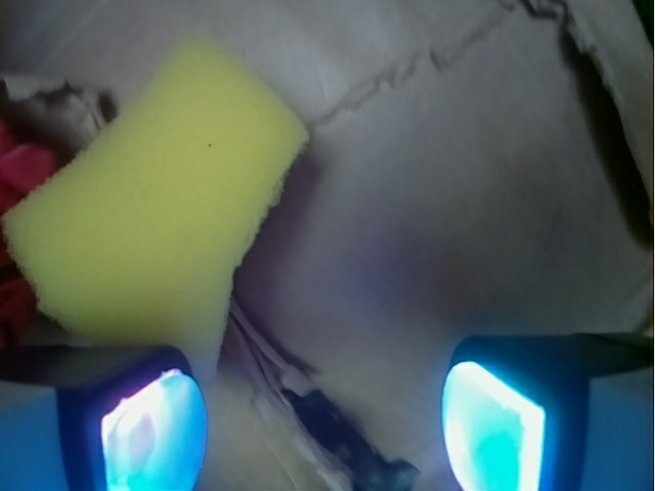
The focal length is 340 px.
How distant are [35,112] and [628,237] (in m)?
0.157

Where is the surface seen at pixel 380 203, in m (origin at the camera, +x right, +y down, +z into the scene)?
(0.018, -0.012, 0.086)

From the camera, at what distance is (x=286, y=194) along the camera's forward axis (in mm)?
85

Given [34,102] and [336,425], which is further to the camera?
[336,425]

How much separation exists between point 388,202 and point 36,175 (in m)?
0.079

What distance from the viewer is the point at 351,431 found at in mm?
100

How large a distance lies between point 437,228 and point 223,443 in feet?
0.287

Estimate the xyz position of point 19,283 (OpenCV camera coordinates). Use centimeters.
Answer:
(-6.3, 0.7, 6.8)

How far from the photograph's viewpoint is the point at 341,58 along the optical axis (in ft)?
0.259

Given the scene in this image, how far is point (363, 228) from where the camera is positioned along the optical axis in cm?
8.8

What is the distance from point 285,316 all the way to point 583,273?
85 mm

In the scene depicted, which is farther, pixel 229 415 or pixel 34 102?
pixel 229 415

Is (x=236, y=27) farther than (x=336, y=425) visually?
No

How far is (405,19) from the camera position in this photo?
0.077 m

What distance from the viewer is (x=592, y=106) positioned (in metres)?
0.081

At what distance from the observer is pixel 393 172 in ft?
0.278

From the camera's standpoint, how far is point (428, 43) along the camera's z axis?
0.256 ft

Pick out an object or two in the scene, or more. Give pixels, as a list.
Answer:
- yellow sponge (154, 205)
